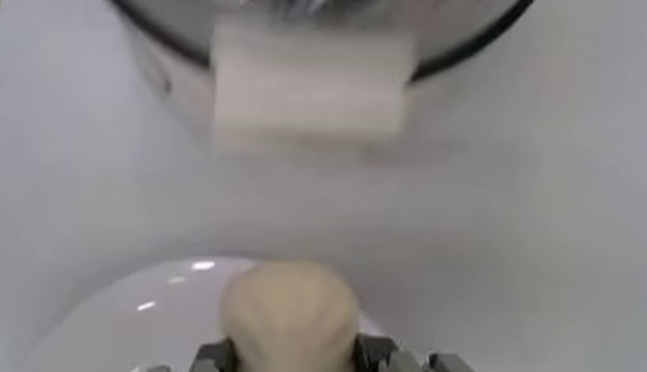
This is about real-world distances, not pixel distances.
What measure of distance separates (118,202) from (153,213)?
0.03 metres

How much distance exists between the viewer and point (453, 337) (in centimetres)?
40.8

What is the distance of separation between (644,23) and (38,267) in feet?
1.79

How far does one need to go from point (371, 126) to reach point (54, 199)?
0.28 meters

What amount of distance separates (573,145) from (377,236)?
0.609 feet

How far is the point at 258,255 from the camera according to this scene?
39.8cm

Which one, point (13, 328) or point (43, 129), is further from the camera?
point (43, 129)

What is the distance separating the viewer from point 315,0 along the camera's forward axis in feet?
0.67

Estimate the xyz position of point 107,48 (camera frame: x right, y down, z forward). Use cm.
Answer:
(-17.5, -11.1, 41.7)

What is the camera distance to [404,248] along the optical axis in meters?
0.42

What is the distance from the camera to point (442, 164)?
0.44 meters

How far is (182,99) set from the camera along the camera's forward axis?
0.37 metres

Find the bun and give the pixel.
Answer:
(286, 313)

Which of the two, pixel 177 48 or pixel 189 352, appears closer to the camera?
pixel 177 48

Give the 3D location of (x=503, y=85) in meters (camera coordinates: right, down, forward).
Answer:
(0.149, -0.083, 0.466)

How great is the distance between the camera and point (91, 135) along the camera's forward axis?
39.8 cm

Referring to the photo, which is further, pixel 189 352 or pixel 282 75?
pixel 189 352

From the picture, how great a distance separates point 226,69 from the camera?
21.9cm
